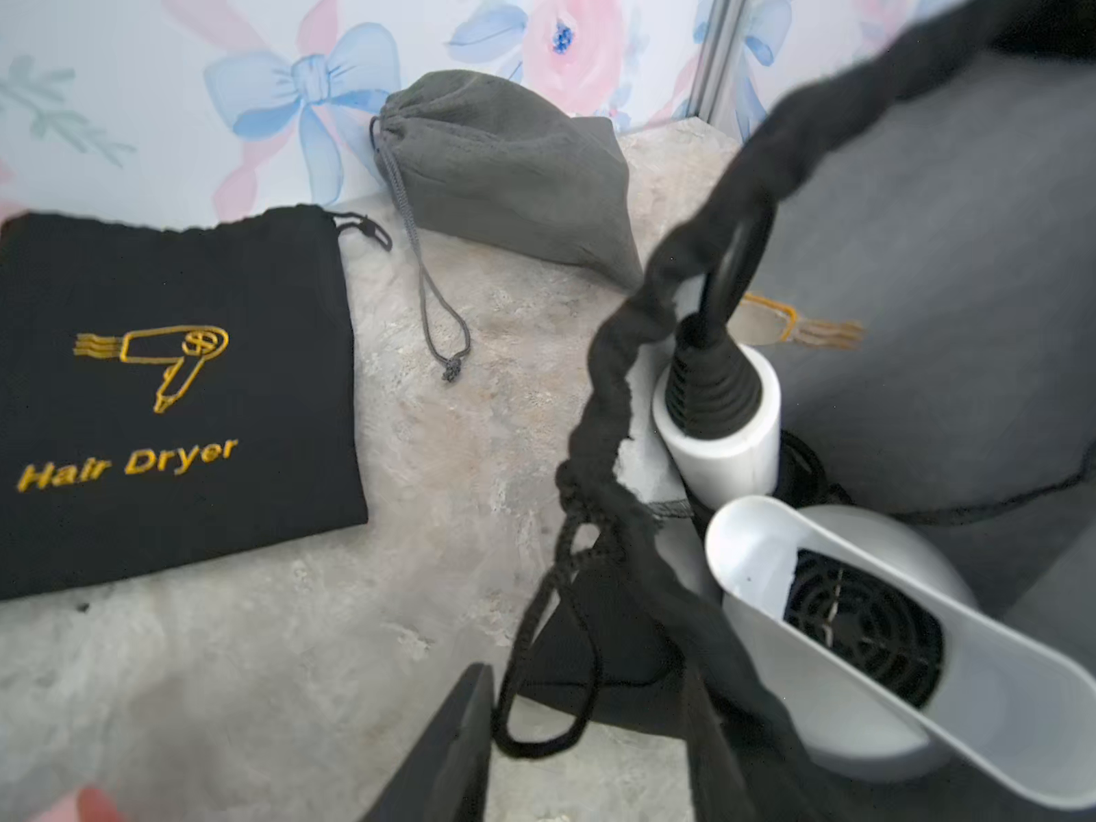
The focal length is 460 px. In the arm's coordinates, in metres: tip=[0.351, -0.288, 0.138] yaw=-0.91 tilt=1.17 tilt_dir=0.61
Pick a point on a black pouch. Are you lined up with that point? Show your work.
Black pouch: pixel (149, 357)
Going straight down, the gripper lands at: (555, 753)
Gap right in the picture: about -0.245 m
Gap up in the picture: about 0.177 m
Picture right, in the arm's axes = (cos(yaw), sin(yaw)) = (cos(-0.91), sin(-0.91)) = (0.614, -0.790)
Picture up, in the arm's axes = (-sin(yaw), cos(yaw)) = (0.790, 0.614)
Move = gap right * picture right + gap up * picture up = -0.245 * (0.614, -0.790) + 0.177 * (0.790, 0.614) = (-0.011, 0.302) m
New position = tip + move = (0.351, -0.288) + (-0.011, 0.302) = (0.340, 0.014) m
Distance to move = sqrt((-0.011)^2 + 0.302^2) = 0.302 m
Lined up (within 0.02 m)? 0.302 >= 0.02, so no
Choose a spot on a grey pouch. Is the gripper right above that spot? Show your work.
Grey pouch: pixel (514, 175)
Going straight down, the gripper lands at: (555, 753)
Gap right in the picture: about -0.046 m
Gap up in the picture: about 0.307 m
Picture right, in the arm's axes = (cos(yaw), sin(yaw)) = (cos(-0.91), sin(-0.91)) = (0.614, -0.790)
Picture up, in the arm's axes = (-sin(yaw), cos(yaw)) = (0.790, 0.614)
Move = gap right * picture right + gap up * picture up = -0.046 * (0.614, -0.790) + 0.307 * (0.790, 0.614) = (0.214, 0.225) m
New position = tip + move = (0.351, -0.288) + (0.214, 0.225) = (0.565, -0.063) m
Distance to move = sqrt(0.214^2 + 0.225^2) = 0.311 m
Lined up (within 0.02 m)? 0.311 >= 0.02, so no
